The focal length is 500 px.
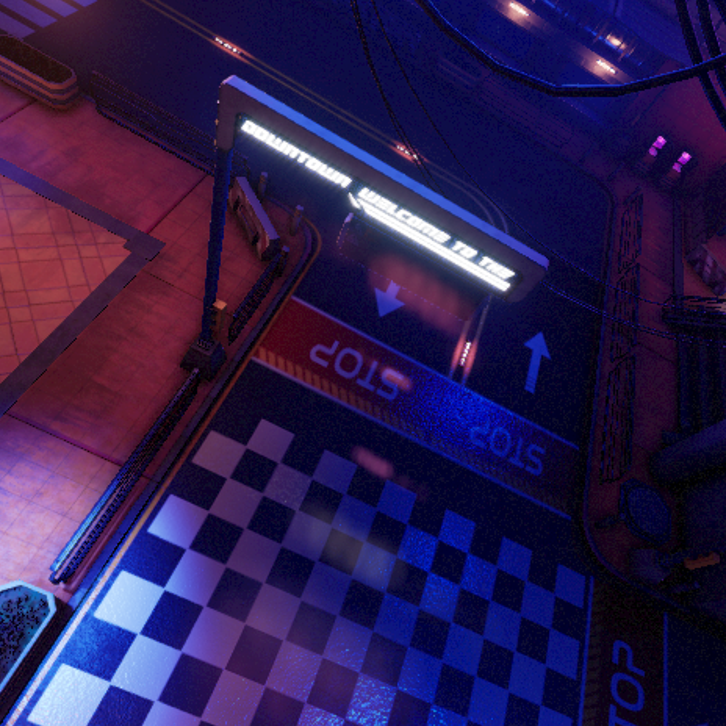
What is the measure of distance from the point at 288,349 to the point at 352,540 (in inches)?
221

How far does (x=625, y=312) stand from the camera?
19412 mm

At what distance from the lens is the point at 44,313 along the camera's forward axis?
12513 millimetres

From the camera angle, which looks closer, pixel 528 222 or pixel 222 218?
pixel 222 218

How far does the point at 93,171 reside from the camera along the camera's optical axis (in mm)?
15395

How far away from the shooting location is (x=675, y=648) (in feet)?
42.7

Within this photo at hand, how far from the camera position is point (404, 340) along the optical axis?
16012 millimetres

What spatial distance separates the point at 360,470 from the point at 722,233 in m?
25.7

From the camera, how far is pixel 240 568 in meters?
10.8

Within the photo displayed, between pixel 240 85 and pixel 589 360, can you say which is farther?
pixel 589 360

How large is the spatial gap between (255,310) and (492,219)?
11496mm

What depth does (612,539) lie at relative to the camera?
14156 millimetres

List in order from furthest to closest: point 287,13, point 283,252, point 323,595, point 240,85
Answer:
point 287,13 → point 283,252 → point 323,595 → point 240,85

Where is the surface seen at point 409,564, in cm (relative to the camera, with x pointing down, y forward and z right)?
(507, 1204, 118)

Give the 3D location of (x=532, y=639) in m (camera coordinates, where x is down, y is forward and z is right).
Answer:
(7.08, 11.93, 4.36)

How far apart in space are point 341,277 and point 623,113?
2031 cm

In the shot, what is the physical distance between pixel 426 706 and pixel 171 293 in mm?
12036

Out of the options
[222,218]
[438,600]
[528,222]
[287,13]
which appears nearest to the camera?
[222,218]

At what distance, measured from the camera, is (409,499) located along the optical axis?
1301 cm

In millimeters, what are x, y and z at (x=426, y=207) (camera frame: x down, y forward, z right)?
(-2236, 7581, 953)

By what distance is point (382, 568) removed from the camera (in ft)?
38.6

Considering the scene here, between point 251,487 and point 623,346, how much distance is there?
15.2 metres

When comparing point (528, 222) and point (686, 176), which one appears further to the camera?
point (686, 176)
